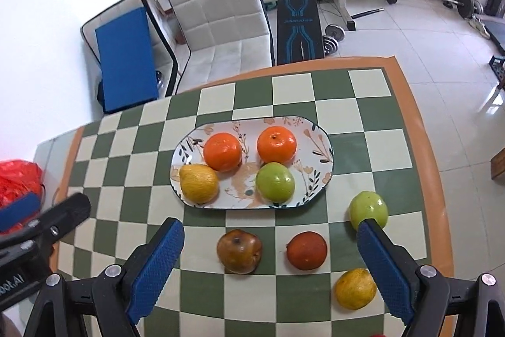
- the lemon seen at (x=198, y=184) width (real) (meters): 0.061
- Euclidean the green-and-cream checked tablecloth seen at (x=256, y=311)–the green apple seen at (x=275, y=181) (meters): 0.201
